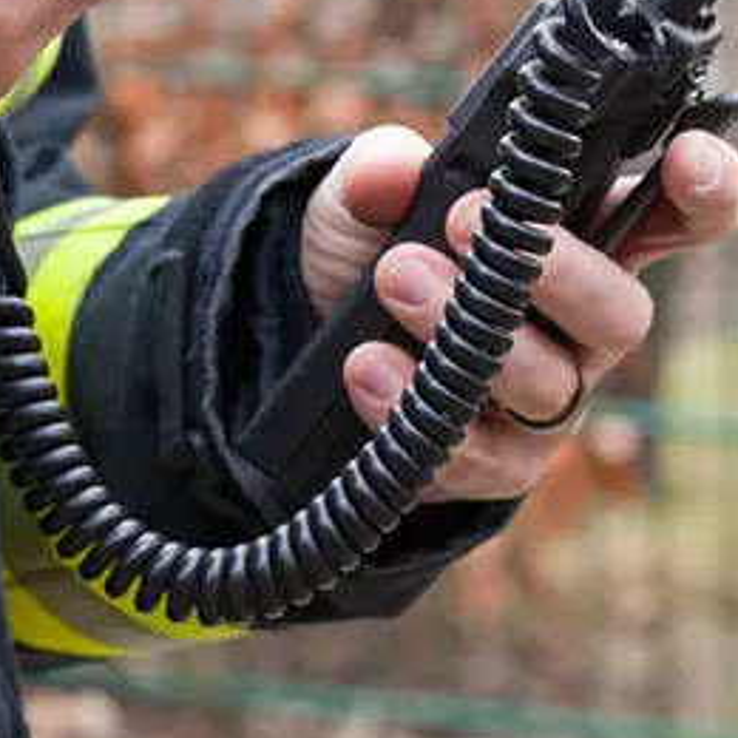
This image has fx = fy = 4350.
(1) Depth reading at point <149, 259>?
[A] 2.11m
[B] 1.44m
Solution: B
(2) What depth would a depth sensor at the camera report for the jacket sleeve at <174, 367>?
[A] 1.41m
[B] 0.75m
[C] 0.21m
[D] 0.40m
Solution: A
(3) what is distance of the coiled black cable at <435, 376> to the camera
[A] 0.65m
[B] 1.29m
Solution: B
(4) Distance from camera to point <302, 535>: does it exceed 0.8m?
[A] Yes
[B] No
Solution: A
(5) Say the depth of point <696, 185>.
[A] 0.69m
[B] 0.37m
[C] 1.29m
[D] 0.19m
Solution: C
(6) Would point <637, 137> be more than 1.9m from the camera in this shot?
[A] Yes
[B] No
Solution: B
